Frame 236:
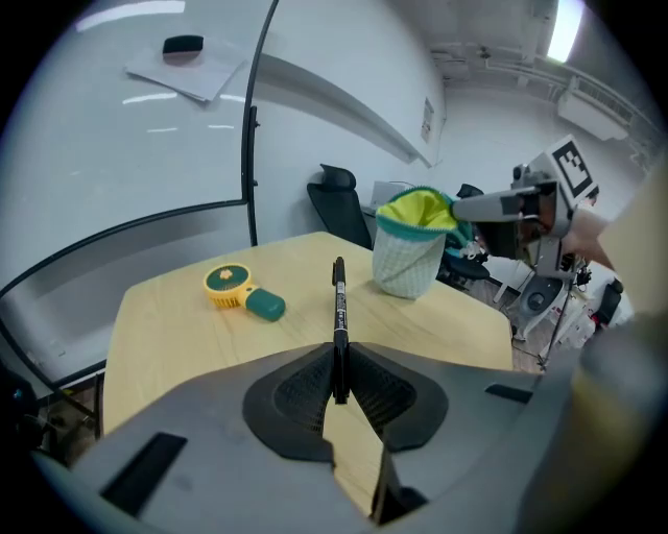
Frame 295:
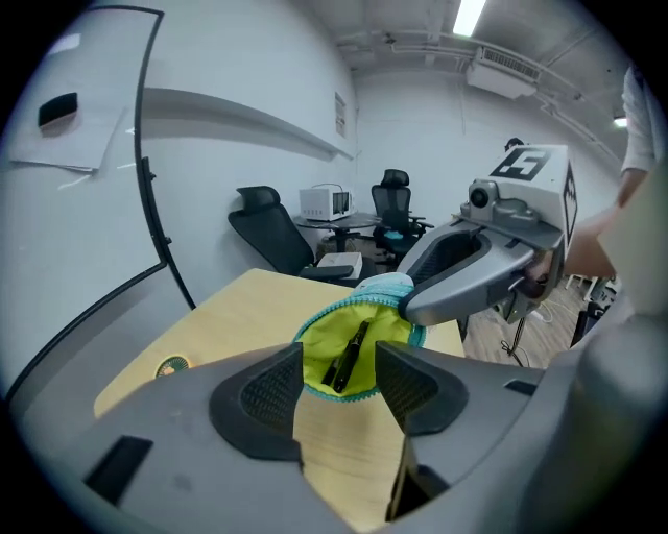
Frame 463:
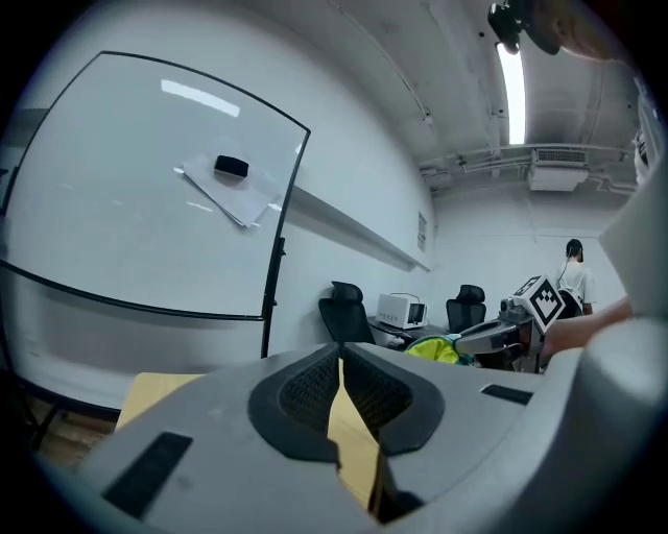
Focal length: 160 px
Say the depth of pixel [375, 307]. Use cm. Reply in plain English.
I'd say 162.6 centimetres.
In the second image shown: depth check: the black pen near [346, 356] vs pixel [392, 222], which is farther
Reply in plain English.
Pixel [392, 222] lies farther out.
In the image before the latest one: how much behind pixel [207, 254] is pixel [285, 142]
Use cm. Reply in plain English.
I'd say 34.7 centimetres.
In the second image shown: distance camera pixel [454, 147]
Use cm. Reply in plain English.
It's about 173.6 centimetres away.
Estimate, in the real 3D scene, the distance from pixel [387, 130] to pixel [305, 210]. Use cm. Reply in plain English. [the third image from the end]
108.1 centimetres or so.
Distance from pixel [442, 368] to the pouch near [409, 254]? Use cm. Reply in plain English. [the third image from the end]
They're about 15.0 centimetres apart.
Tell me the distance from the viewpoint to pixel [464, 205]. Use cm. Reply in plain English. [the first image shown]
Roughly 14.4 centimetres.
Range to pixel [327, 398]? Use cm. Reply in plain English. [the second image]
The camera is 9.0 centimetres from pixel [327, 398].
